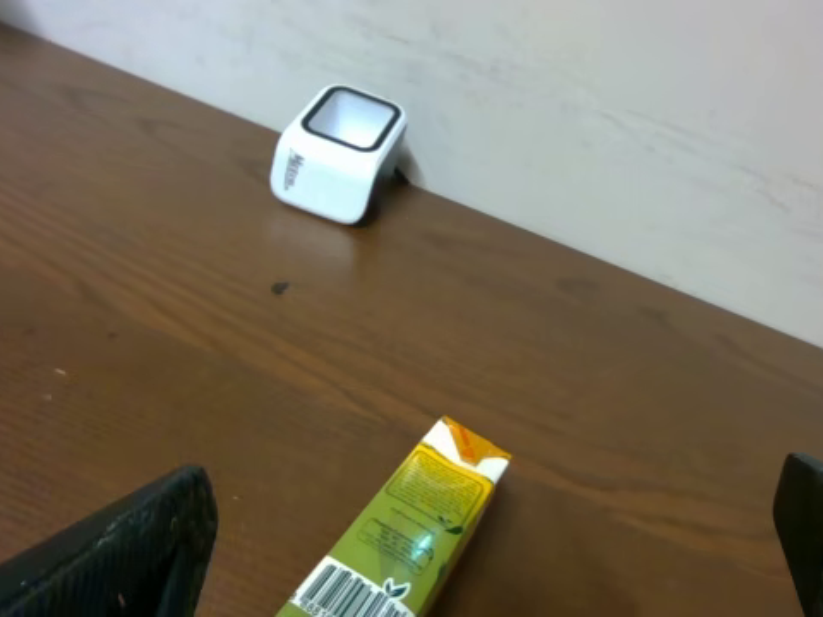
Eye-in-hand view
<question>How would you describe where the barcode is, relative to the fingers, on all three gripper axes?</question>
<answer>The barcode is 4.3 centimetres left, 9.1 centimetres down and 5.5 centimetres forward.</answer>
